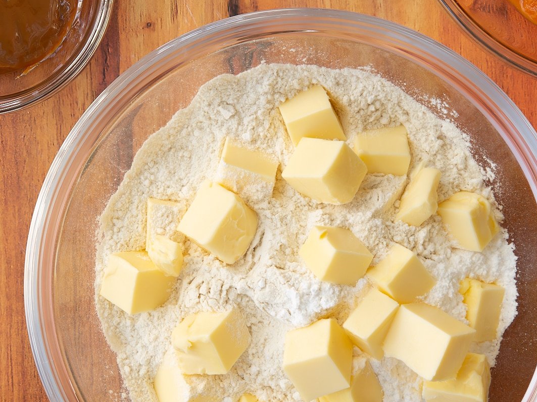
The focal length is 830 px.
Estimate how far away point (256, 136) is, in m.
0.359
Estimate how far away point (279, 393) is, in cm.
36.5
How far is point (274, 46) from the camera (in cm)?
37.6
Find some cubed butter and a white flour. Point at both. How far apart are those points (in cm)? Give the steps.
Cubed butter: at (428, 341), depth ≈ 33.5 cm
White flour: at (282, 265), depth ≈ 35.0 cm
Offset in the image plane ≈ 6.8 cm
Depth offset = 35.0 − 33.5 = 1.5 cm
Total distance = √(offset in the image plane² + depth offset²) = √(6.8² + 1.5²) = 7.0 cm
